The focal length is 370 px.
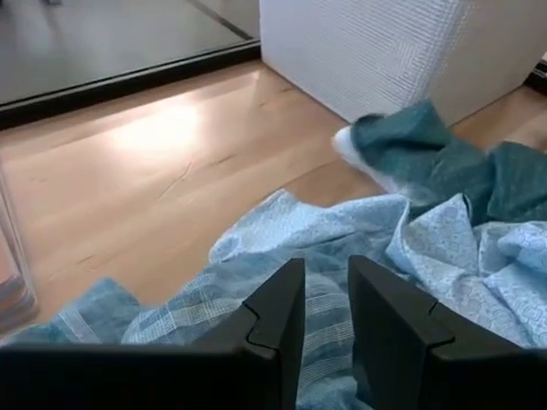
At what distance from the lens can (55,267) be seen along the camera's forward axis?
29.6 centimetres

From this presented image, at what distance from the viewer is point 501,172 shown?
0.291 metres

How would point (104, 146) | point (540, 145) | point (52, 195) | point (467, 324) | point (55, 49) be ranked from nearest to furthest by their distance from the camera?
1. point (467, 324)
2. point (52, 195)
3. point (104, 146)
4. point (540, 145)
5. point (55, 49)

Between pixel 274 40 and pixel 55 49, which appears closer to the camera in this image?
pixel 274 40

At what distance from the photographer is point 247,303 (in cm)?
7.4

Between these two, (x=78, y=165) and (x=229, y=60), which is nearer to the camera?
(x=78, y=165)

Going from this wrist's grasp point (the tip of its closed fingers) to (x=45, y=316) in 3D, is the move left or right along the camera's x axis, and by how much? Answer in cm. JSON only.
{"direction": "left", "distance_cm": 17.9}

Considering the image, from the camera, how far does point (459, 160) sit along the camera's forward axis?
316 millimetres

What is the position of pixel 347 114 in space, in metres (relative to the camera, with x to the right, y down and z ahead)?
(0.091, -0.111, 0.452)

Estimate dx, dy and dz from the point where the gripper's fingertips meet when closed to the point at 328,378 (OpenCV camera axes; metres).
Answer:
(0.017, 0.077, 0.095)

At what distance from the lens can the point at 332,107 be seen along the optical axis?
1.537 feet

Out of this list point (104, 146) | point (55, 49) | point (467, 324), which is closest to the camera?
point (467, 324)

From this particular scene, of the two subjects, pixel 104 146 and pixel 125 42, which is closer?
pixel 104 146

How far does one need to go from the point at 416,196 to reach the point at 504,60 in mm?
254

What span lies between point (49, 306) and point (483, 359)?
12.04 inches

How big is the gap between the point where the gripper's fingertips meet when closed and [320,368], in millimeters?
118

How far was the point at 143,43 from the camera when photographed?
2.396m

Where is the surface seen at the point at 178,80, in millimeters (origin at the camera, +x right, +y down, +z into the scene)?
(-126, -166, 498)

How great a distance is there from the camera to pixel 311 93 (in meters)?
0.488

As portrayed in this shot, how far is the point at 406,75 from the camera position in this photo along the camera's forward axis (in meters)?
0.354

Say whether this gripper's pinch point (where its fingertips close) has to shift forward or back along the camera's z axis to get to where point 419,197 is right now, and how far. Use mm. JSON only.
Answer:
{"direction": "forward", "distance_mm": 212}

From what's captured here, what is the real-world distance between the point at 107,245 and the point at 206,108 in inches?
8.57

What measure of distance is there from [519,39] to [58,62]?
238.6 cm

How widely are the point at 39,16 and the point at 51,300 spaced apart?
296.4 centimetres

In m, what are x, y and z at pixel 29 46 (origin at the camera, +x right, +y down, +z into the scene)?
(-1.460, -0.950, 2.252)

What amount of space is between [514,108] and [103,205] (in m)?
0.568

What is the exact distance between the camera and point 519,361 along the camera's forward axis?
0.034 metres
